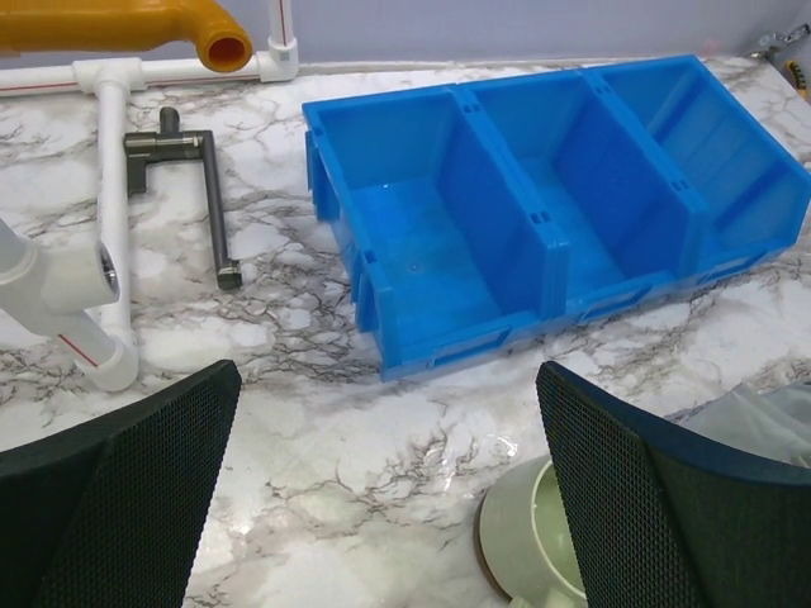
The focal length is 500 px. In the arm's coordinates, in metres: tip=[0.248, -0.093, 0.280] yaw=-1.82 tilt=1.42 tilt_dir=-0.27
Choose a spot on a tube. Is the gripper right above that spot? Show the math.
Tube: pixel (124, 25)
Spot straight below the gripper: (351, 518)
Gap right in the image ≈ -0.100 m
Gap up in the image ≈ 0.116 m
Image right, in the arm's axes = (cos(yaw), sin(yaw)) = (cos(-1.82), sin(-1.82)) = (-0.247, -0.969)
Image up, in the arm's axes = (-sin(yaw), cos(yaw)) = (0.969, -0.247)
Move = gap right * image right + gap up * image up = -0.100 * (-0.247, -0.969) + 0.116 * (0.969, -0.247) = (0.137, 0.068) m
Goal = tip + move = (0.248, -0.093) + (0.137, 0.068) = (0.385, -0.025) m
Distance to move = sqrt(0.137^2 + 0.068^2) = 0.153 m
Lined up (within 0.02 m)? 0.153 >= 0.02, so no
